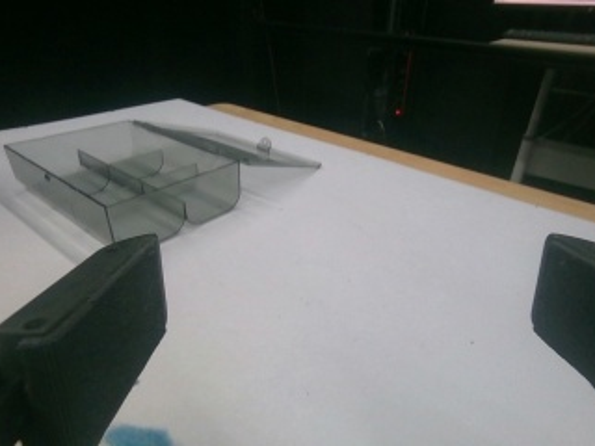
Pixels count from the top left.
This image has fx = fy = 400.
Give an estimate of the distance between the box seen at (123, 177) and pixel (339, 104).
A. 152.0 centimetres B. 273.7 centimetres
A. 152.0 centimetres
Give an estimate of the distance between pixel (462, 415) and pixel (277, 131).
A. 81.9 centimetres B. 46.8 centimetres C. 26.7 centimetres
B. 46.8 centimetres
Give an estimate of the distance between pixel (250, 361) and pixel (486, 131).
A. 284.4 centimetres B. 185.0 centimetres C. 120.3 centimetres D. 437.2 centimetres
B. 185.0 centimetres
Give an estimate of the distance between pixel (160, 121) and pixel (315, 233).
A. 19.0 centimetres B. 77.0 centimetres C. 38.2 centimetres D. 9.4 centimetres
C. 38.2 centimetres
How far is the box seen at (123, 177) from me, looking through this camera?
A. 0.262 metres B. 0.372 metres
B. 0.372 metres
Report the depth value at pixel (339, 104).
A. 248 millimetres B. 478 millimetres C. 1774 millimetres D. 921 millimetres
C. 1774 millimetres
